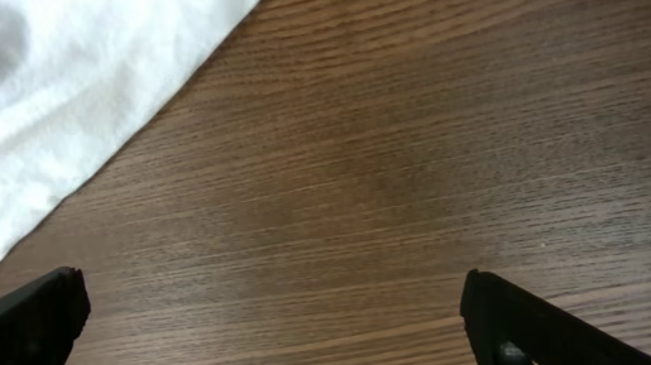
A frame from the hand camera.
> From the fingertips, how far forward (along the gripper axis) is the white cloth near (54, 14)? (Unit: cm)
10.6
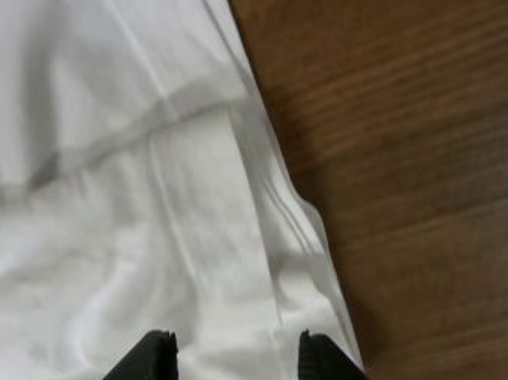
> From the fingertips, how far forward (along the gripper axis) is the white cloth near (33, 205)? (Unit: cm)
8.1
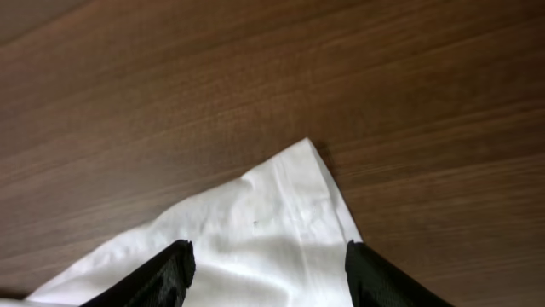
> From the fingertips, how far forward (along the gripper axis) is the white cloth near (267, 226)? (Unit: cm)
6.3
